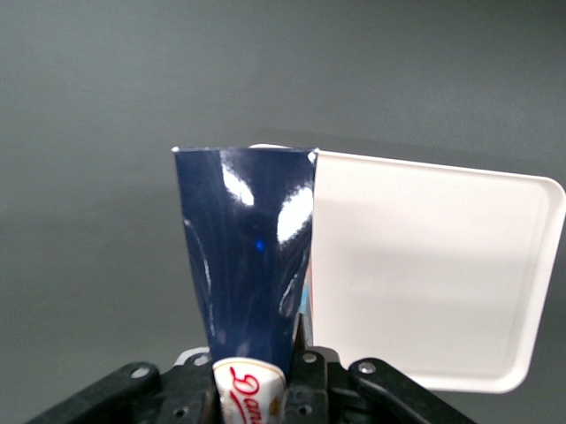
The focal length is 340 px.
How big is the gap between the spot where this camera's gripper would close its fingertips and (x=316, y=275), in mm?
244

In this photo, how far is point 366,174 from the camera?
387 millimetres

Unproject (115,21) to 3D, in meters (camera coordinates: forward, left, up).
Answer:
(0.342, 0.171, 0.196)

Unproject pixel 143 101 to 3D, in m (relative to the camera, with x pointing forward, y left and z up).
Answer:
(0.358, 0.149, 0.121)

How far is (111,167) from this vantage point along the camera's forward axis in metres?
0.367

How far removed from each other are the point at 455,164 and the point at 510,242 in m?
0.121

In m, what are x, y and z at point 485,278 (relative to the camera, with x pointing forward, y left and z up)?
(0.418, -0.246, -0.076)

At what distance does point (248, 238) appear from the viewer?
0.355 feet

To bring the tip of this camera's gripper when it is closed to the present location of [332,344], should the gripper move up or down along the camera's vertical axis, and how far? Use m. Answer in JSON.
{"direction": "down", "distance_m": 0.104}

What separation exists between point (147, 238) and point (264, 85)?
0.212m

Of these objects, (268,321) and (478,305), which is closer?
(268,321)

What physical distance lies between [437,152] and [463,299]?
18.5 cm

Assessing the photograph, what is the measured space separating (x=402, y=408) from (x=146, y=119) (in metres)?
0.359

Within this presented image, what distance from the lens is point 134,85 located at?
0.354 m

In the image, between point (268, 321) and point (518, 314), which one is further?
point (518, 314)

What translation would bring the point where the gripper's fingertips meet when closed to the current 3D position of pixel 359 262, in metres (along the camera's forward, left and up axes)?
(0.241, -0.099, -0.002)

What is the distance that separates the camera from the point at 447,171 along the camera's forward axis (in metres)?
0.392

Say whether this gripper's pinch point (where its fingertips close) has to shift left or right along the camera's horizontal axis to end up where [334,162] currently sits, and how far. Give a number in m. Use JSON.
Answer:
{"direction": "right", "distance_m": 0.067}

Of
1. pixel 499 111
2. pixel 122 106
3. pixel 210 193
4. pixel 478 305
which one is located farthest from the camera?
pixel 478 305

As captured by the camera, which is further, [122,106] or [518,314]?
[518,314]

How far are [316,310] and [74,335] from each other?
11.13 inches

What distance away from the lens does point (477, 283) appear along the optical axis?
0.418 meters

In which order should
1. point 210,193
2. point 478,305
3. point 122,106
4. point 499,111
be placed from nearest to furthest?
point 210,193 < point 122,106 < point 499,111 < point 478,305

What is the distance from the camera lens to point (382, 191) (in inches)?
15.40

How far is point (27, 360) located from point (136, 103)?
0.323 meters

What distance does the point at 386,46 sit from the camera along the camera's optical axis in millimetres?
365

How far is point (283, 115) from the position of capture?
0.370m
